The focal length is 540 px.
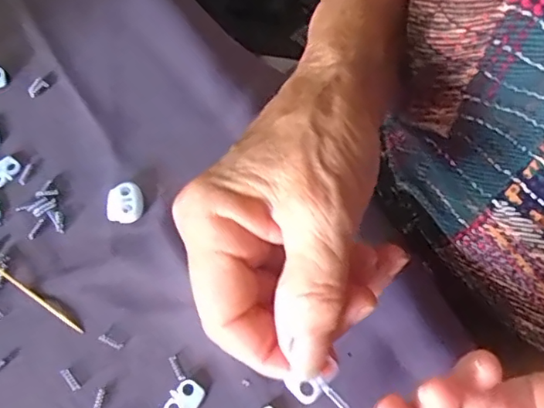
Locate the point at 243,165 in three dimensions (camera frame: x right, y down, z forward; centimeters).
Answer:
(-1.0, -1.3, 18.7)

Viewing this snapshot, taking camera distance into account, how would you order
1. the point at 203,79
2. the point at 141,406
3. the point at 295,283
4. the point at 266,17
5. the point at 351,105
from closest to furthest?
the point at 295,283 → the point at 351,105 → the point at 141,406 → the point at 203,79 → the point at 266,17

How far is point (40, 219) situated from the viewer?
285mm

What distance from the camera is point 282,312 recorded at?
0.178m

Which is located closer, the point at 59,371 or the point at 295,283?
the point at 295,283

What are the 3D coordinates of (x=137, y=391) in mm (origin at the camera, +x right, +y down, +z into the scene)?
(-61, 86, 250)

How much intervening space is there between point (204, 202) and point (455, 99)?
0.131 metres

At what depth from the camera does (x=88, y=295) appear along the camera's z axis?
0.878ft

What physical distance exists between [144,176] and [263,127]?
0.119m

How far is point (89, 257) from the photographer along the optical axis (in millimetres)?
276

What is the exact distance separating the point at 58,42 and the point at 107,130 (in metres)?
0.076

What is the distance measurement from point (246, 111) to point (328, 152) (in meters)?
0.141

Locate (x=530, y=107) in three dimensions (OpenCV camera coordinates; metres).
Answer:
(0.108, -0.040, 0.226)

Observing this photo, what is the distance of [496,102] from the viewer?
0.234 metres

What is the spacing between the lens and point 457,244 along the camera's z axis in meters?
0.291

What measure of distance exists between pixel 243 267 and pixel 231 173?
33mm

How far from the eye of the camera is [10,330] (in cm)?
26.1

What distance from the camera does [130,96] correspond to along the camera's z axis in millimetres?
319

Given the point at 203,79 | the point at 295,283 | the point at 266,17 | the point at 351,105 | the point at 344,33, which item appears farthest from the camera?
the point at 266,17

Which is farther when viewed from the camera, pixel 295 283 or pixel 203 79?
pixel 203 79

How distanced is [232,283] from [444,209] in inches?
6.21

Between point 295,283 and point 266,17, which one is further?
point 266,17

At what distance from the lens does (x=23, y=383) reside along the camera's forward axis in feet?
0.829
